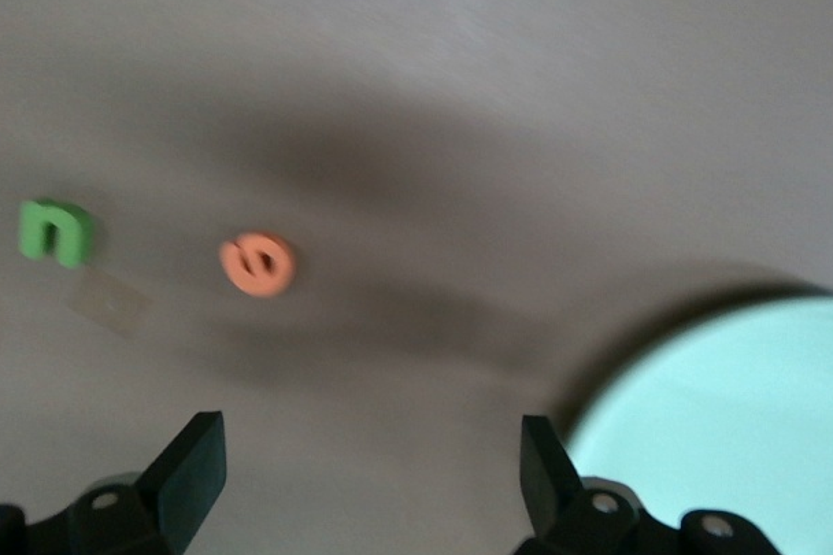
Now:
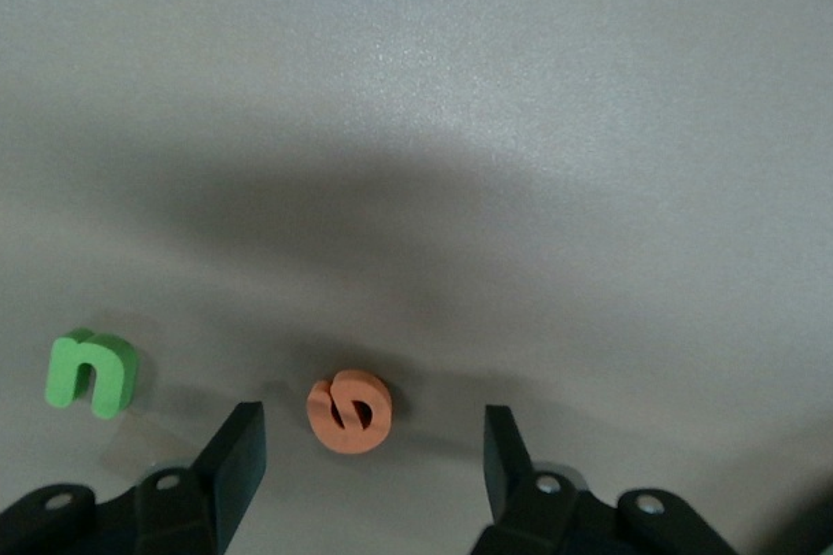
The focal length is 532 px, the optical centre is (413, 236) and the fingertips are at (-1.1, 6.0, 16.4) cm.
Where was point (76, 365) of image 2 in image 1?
[42, 224]
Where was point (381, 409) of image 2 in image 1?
[281, 260]
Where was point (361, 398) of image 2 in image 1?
[265, 251]
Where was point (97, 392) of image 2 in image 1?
[61, 247]
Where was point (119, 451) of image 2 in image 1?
[82, 296]
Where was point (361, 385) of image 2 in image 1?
[266, 242]
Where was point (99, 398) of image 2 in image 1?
[63, 252]
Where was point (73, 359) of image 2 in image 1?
[40, 219]
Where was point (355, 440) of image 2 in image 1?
[258, 283]
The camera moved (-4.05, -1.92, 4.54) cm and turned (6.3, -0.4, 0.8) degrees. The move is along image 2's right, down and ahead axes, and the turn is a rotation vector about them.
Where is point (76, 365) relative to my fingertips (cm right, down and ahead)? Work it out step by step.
Match in image 1: (42, 224)
Lens distortion: small
With the camera's turn undone = (42, 224) rotated by (-6.3, 0.4, -0.8) degrees = (46, 288)
Parallax in y = 288 - 365 = -77 px
Pixels from centre = 288 - 236 = 52 px
Depth = (focal length × move down - pixels from centre × move ahead) / parallax = (532 × (-1.92) - 52 × 4.54) / (-77) = (-1021.44 - 236.08) / (-77) = -1257.52 / (-77) = 16.3 cm
Right of the camera = (x - centre x) × depth / focal length = (76 - 413) × 16.3 / 532 = -10.3 cm
Down from the camera = (y - centre y) × depth / focal length = (365 - 236) × 16.3 / 532 = 4.0 cm
From the fingertips = (right, down, depth) - fingertips = (-10.3, 4.0, 16.3) - (-1.1, 6.0, 16.4) = (-9.2, -2.0, -0.1) cm
Between the fingers? no
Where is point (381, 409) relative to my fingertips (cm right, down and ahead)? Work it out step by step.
Match in image 1: (281, 260)
Lens distortion: small
With the camera's turn undone = (281, 260) rotated by (-6.3, 0.4, -0.8) degrees = (284, 321)
Parallax in x = 284 - 381 = -97 px
Pixels from centre = 284 - 413 = -129 px
Depth = (focal length × move right - pixels from centre × move ahead) / parallax = (532 × (-4.05) - (-129) × 4.54) / (-97) = (-2154.6 - (-585.66)) / (-97) = -1568.94 / (-97) = 16.2 cm
Right of the camera = (x - centre x) × depth / focal length = (381 - 413) × 16.2 / 532 = -1.0 cm
Down from the camera = (y - centre y) × depth / focal length = (409 - 236) × 16.2 / 532 = 5.3 cm
From the fingertips = (right, down, depth) - fingertips = (-1.0, 5.3, 16.2) - (-1.1, 6.0, 16.4) = (0.1, -0.7, -0.2) cm
Between the fingers? yes
